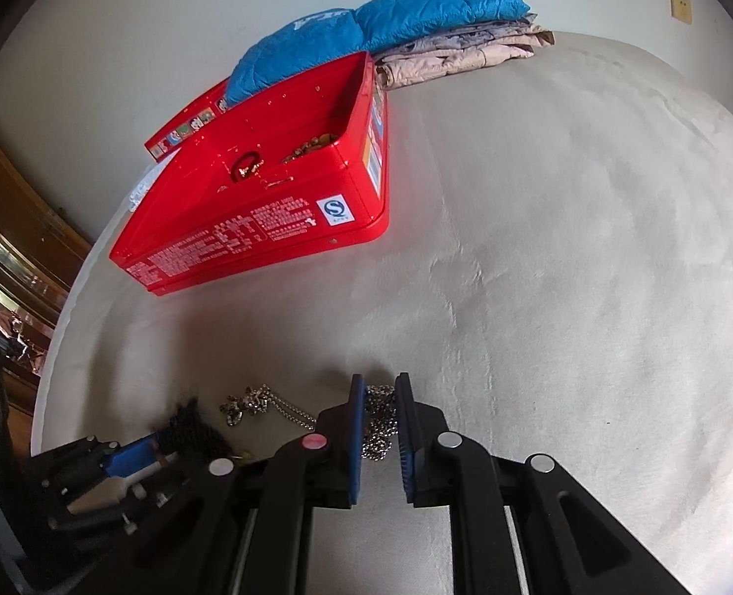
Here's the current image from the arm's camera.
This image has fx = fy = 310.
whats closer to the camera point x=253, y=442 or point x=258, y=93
point x=253, y=442
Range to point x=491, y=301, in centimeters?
13.6
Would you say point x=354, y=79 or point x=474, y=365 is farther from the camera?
point x=354, y=79
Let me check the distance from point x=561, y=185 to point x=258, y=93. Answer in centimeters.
33.6
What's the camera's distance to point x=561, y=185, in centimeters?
15.5
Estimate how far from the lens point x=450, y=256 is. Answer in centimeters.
15.7
